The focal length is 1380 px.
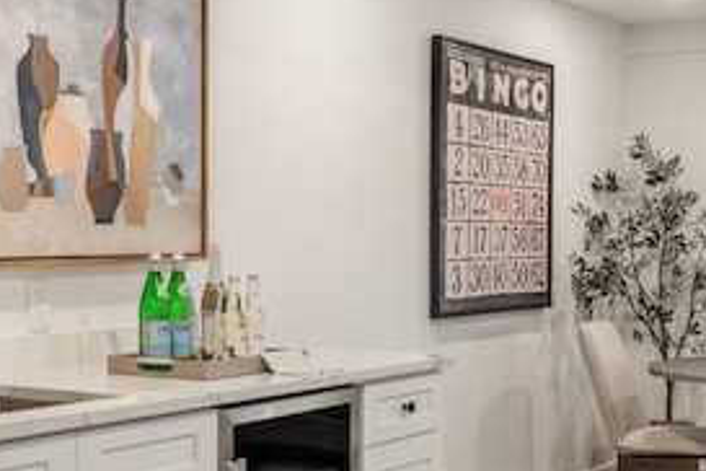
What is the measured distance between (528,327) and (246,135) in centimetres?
209

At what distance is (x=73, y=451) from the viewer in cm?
259

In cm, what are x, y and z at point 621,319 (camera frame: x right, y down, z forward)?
(130, 41, 663)

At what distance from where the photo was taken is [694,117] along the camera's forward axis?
6.66 m

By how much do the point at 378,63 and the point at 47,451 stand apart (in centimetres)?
255

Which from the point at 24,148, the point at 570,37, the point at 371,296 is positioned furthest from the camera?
the point at 570,37

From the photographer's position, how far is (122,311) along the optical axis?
145 inches

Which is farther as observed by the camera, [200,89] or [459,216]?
[459,216]

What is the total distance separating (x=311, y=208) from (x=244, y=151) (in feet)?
1.28

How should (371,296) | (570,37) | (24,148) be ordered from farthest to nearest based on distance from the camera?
(570,37) > (371,296) > (24,148)

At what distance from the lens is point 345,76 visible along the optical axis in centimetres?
460

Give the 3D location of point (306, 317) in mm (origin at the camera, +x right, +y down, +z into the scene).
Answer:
(-148, 259, 4356)

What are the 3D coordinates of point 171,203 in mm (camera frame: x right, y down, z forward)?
(-494, -88, 3764)

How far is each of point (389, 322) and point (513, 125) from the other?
1219 mm

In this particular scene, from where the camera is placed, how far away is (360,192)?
467 centimetres

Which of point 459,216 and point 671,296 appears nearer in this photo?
point 459,216

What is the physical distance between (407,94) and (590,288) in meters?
1.68

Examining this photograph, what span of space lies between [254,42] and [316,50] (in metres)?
0.34

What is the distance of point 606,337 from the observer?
5495 millimetres

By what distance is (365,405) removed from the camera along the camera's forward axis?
3450 mm

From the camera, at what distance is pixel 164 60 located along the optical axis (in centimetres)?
373

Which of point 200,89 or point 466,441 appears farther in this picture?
point 466,441

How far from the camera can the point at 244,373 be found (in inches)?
129
